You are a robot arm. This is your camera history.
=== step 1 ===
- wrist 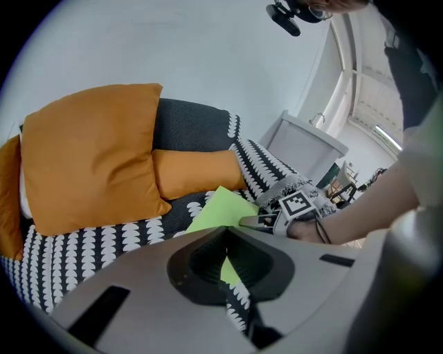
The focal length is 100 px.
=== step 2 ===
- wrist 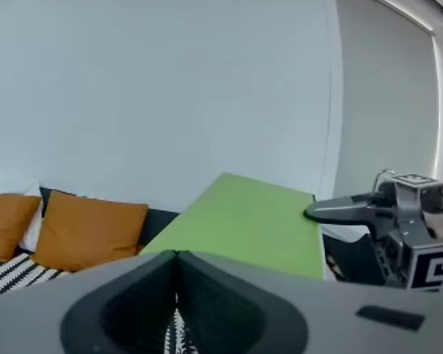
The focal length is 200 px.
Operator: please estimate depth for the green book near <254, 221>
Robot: 230 millimeters
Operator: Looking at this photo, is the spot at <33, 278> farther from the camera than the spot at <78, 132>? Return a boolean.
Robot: False
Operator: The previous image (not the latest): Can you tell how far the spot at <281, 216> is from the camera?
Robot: 206 millimeters
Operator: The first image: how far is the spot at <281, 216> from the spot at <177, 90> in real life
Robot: 529 millimeters
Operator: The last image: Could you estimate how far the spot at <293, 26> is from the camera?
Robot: 1020 millimeters
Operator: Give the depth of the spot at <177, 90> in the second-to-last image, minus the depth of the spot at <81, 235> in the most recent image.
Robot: -434 millimeters
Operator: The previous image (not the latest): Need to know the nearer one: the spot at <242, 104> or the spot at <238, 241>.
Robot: The spot at <238, 241>
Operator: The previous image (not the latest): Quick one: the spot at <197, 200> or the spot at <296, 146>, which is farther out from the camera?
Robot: The spot at <296, 146>
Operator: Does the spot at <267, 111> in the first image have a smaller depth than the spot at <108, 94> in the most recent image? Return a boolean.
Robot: True
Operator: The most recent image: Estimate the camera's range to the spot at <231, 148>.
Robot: 1061 millimeters
